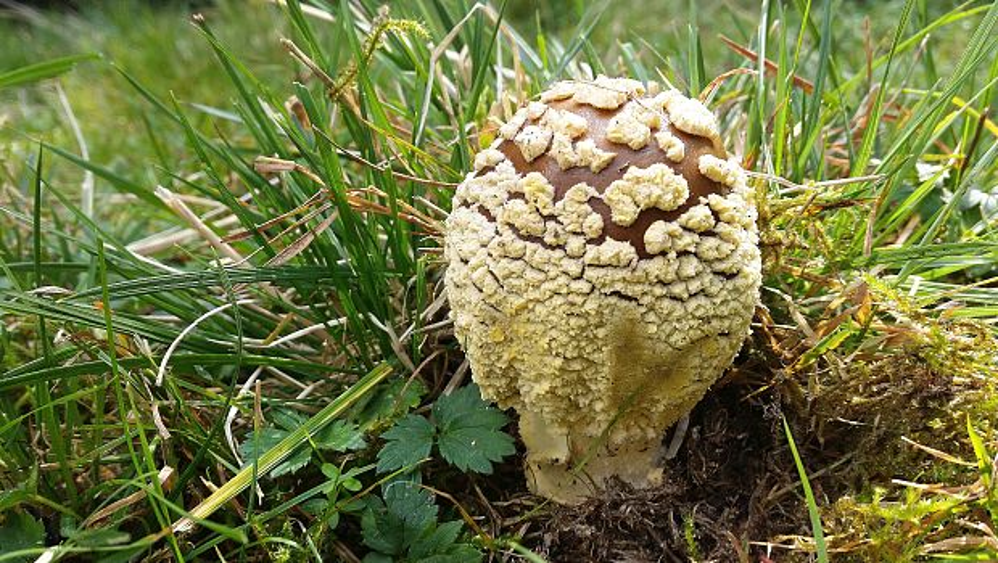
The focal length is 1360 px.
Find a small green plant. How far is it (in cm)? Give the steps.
Pixel: (449, 435)
Edge pixels: (382, 447), (507, 422)
Size in the image = √((507 - 382)² + (447 - 422)²) = 127 px
Real size ≈ 2.6 cm
Depth = focal length × real size / size in the image = 1360 × 2.6 / 127 = 27.8 cm
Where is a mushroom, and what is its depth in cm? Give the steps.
Pixel: (602, 275)
Edge pixels: (577, 501), (622, 79)
Size in the image = √((622 - 577)² + (501 - 79)²) = 424 px
Real size ≈ 8.0 cm
Depth = focal length × real size / size in the image = 1360 × 8.0 / 424 = 25.7 cm
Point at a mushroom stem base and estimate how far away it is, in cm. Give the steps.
Pixel: (581, 462)
Edge pixels: (527, 456), (662, 473)
Size in the image = √((662 - 527)² + (473 - 456)²) = 136 px
Real size ≈ 2.9 cm
Depth = focal length × real size / size in the image = 1360 × 2.9 / 136 = 29.0 cm
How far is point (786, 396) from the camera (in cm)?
28.8
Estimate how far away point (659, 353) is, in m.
0.261
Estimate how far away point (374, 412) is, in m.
0.295
